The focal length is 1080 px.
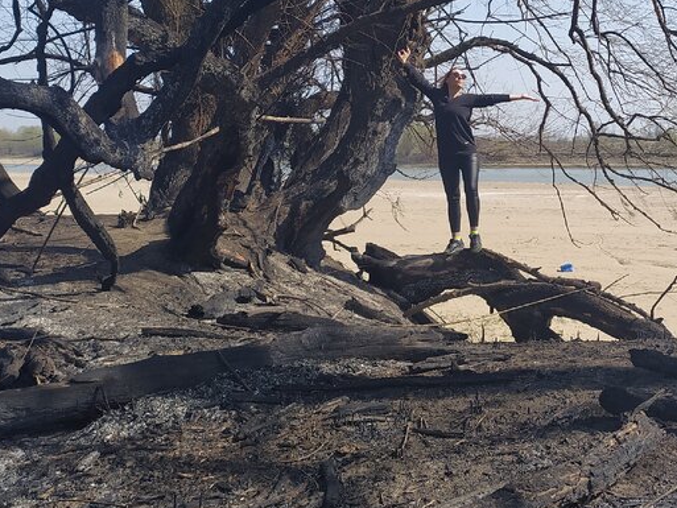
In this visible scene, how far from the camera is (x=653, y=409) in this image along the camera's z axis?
179 inches

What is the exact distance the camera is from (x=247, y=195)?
825 centimetres

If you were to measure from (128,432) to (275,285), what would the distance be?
2982mm

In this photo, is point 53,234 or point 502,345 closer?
point 502,345

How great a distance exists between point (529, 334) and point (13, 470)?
14.6 ft

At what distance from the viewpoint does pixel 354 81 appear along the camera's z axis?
8.18 m

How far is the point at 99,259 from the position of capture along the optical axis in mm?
7668

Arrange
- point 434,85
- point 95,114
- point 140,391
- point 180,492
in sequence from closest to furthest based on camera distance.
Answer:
point 180,492, point 140,391, point 95,114, point 434,85

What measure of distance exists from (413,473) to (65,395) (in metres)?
1.59

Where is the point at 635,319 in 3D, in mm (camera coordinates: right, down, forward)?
(2085, 469, 7498)

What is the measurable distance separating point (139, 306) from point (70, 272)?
80cm

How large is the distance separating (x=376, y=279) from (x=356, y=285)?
488mm

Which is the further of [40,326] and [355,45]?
[355,45]

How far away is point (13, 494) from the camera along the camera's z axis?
14.0 ft

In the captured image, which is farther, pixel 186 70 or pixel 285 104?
pixel 285 104

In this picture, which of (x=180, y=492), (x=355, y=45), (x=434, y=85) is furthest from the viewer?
(x=434, y=85)

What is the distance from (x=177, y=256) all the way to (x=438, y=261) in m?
2.15

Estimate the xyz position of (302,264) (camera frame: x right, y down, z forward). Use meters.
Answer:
(-0.25, 0.07, 8.36)

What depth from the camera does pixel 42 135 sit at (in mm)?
7890

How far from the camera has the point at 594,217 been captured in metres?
22.3

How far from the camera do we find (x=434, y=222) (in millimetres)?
21108

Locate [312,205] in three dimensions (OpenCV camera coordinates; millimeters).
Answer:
(-194, -389, 8556)

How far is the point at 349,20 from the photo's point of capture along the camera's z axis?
752cm
